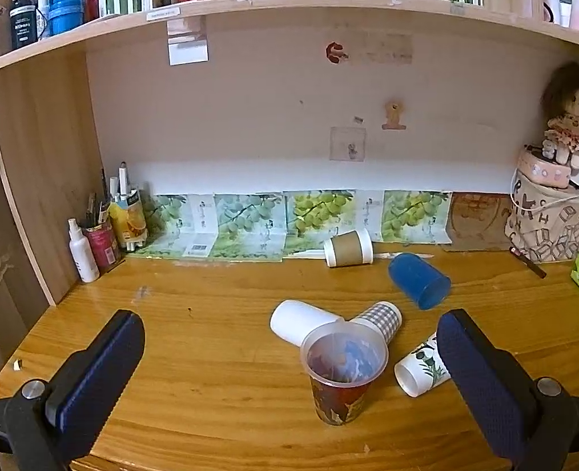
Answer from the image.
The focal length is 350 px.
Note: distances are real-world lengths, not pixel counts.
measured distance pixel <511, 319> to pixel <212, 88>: 26.9 inches
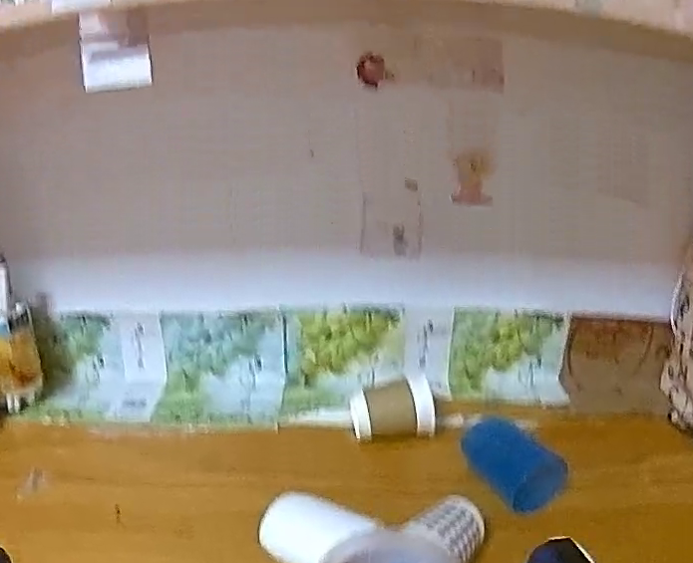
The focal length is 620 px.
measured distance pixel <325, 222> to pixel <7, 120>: 15.7 inches
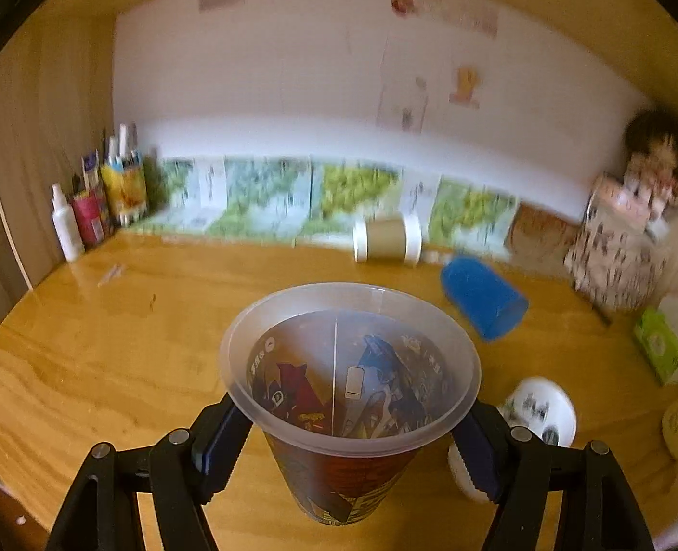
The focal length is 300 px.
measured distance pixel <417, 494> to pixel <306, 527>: 3.2 inches
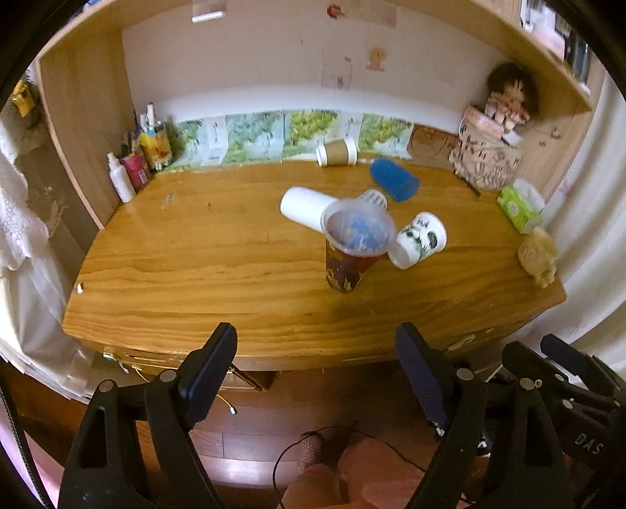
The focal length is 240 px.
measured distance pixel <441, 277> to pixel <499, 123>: 19.9 inches
